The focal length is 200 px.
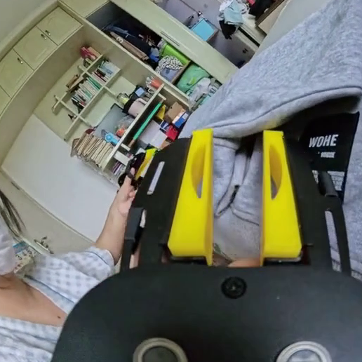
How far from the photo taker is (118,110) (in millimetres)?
2673

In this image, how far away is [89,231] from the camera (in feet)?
9.225

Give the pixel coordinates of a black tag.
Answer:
(329,144)

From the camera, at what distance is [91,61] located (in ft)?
8.546

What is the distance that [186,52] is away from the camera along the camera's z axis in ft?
7.773

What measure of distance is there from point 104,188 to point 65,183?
584 mm

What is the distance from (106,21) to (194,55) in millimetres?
1529

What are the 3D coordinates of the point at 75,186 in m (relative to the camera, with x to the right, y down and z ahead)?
(-1.540, 0.147, 2.766)

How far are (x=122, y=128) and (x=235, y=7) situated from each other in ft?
6.733

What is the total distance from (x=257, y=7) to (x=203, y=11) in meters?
1.310

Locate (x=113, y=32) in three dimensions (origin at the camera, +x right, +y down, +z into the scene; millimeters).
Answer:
(-1100, -1960, 2237)

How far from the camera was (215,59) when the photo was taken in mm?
2498

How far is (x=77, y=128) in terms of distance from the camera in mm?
2717

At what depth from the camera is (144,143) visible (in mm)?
2638

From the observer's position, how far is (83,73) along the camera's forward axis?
8.282ft
